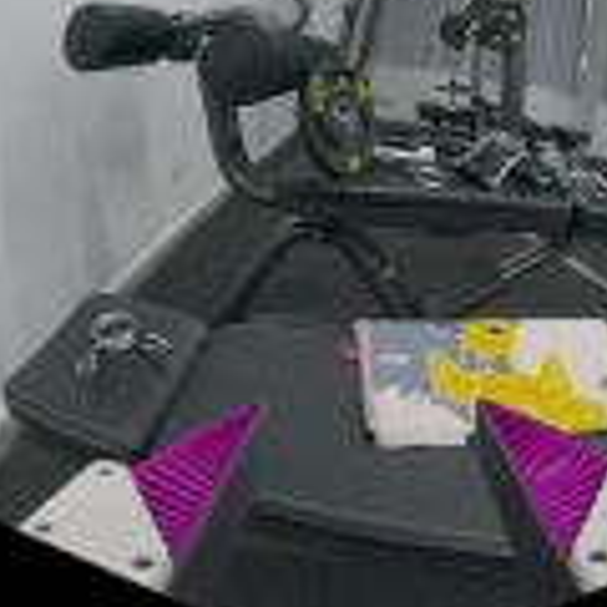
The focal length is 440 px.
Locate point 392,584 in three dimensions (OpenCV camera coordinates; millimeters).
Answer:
(146, 569, 737)

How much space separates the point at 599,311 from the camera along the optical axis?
154.3 cm

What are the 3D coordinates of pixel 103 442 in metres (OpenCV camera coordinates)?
(-0.210, 0.148, 0.408)

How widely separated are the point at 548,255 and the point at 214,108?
2.938ft

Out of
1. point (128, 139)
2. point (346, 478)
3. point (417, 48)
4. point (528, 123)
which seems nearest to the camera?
point (346, 478)

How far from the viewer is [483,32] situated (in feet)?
5.771

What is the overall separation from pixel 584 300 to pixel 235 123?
1550mm

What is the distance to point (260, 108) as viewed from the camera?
2.652m

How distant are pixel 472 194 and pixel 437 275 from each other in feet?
2.995

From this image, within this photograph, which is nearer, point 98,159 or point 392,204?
point 392,204

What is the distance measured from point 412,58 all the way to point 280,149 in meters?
1.980

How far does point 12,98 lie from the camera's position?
0.782 metres

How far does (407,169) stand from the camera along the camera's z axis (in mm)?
966

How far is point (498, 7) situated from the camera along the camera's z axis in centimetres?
161.0

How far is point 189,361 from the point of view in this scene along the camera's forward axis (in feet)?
1.778

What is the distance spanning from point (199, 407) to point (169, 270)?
53.57 inches

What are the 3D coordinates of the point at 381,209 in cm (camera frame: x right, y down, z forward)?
(15.7, -18.9, 87.6)

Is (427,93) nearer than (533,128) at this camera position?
No

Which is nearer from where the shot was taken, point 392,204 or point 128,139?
point 392,204

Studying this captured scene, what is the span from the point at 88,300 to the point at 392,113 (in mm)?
4391

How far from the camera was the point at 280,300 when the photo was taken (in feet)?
5.321

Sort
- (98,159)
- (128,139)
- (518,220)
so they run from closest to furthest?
(518,220)
(98,159)
(128,139)

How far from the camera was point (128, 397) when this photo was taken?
46.5 cm
